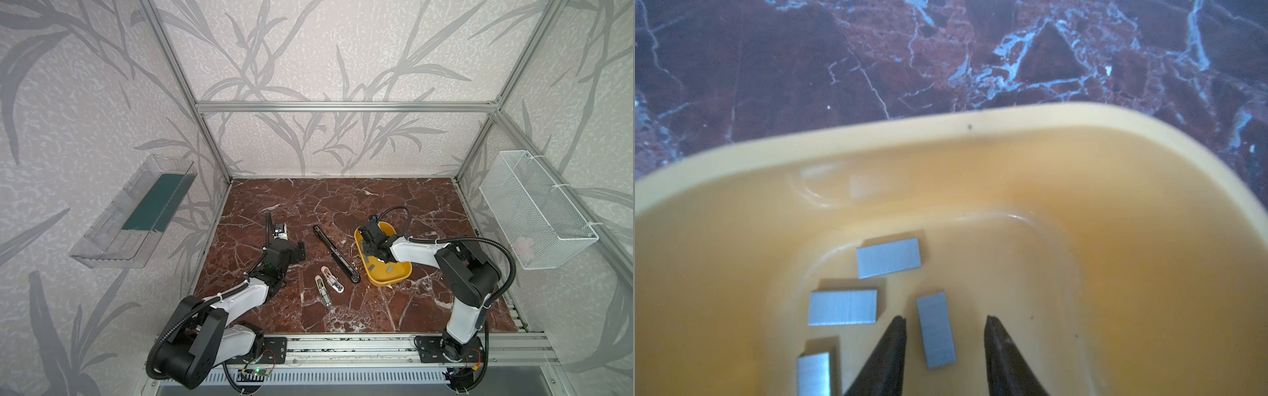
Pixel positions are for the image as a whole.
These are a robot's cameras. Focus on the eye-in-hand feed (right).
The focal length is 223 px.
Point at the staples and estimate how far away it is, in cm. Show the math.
Pixel: (936, 329)
Opposite edges: (921, 333), (950, 328)
Size in the image = √((950 - 921)² + (333 - 328)²) = 29 px
True size ≈ 1.3 cm
Distance = focal length × true size / size in the image = 223 × 1.3 / 29 = 10.0 cm
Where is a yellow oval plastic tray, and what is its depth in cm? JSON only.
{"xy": [943, 126], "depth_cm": 4.8}
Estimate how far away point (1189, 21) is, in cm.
15.3
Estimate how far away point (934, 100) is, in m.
0.12
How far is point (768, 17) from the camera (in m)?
0.12
